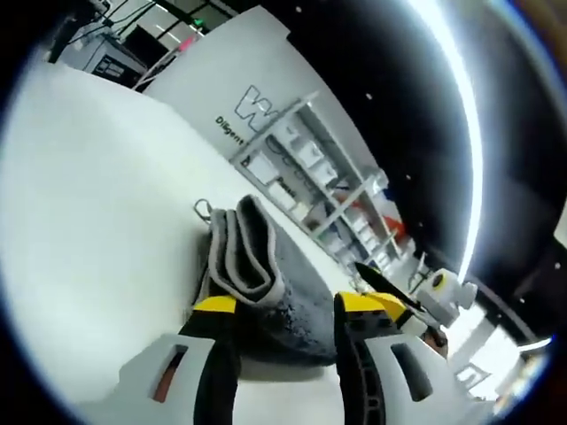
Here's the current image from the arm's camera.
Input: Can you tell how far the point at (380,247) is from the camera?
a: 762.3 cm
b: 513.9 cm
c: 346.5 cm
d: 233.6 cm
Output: c: 346.5 cm
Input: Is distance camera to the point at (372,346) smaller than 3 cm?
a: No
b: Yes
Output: a: No
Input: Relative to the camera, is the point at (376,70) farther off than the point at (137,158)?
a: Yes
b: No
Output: a: Yes
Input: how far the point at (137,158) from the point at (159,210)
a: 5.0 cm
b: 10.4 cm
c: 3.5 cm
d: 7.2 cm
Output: b: 10.4 cm
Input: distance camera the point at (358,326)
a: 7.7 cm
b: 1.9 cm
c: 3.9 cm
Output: a: 7.7 cm
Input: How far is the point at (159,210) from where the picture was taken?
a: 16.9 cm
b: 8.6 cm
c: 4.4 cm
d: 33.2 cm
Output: a: 16.9 cm
